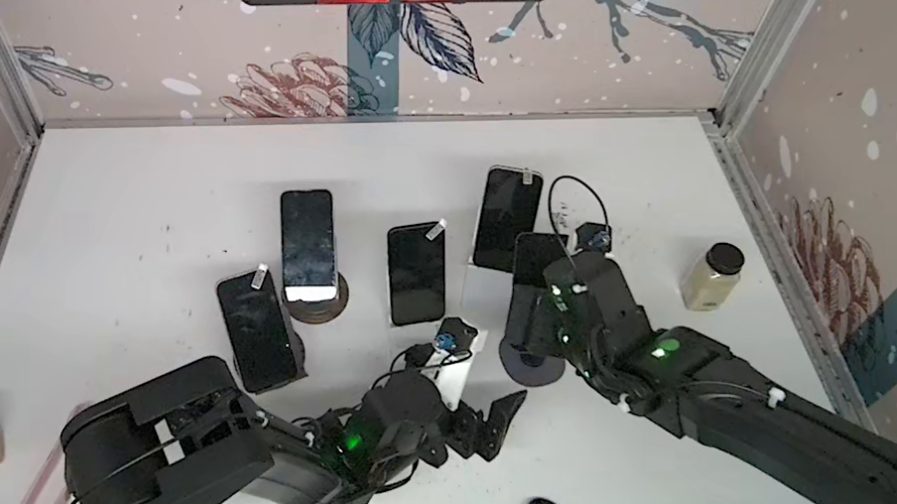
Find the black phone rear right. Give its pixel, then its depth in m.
(501, 227), 0.976 m
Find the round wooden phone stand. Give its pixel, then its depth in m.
(312, 304), 0.958 m
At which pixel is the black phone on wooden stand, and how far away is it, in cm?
(307, 217), 96.1 cm
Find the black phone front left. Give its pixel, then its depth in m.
(260, 338), 0.901 m
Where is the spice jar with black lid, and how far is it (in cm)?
(714, 276), 93.7 cm
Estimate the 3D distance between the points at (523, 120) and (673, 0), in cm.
29.6
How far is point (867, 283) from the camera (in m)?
0.95
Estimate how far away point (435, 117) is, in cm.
127.8
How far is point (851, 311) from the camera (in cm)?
98.5
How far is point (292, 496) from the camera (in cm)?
61.5
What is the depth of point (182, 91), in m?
1.23
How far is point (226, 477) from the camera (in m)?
0.48
